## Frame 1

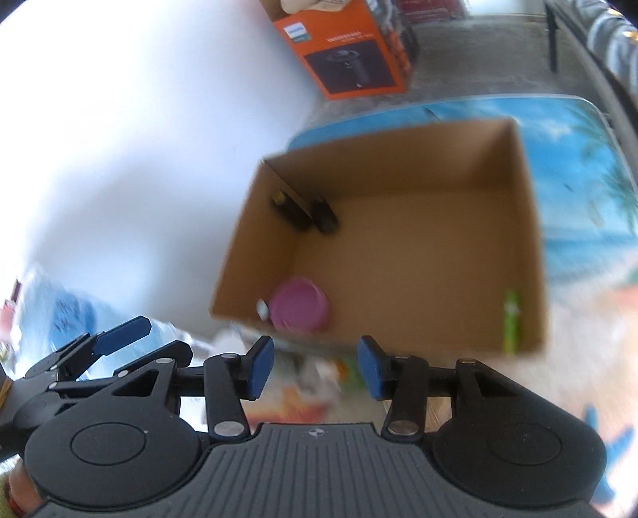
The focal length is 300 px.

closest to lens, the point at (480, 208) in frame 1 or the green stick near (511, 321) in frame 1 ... green stick near (511, 321) in frame 1
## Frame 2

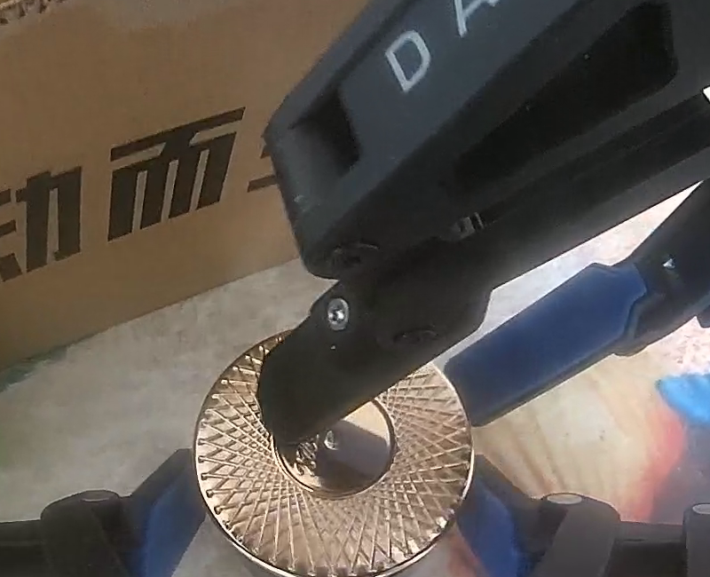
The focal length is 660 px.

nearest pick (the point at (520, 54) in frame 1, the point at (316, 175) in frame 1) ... point at (316, 175) in frame 1
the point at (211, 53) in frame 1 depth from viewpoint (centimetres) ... 78.2
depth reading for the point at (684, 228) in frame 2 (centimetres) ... 11.5
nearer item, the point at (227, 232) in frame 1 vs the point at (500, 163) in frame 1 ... point at (500, 163) in frame 1
